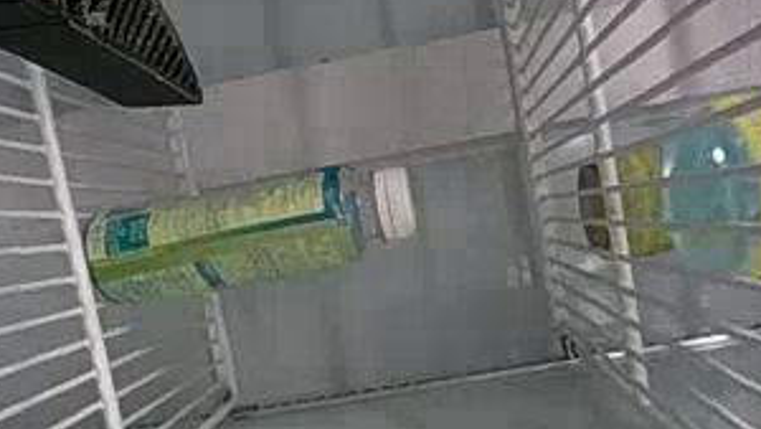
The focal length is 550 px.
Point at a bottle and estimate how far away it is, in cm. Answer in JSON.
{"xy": [282, 227], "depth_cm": 28.3}
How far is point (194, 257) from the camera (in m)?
0.29
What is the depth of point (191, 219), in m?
0.29
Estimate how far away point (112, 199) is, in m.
0.45
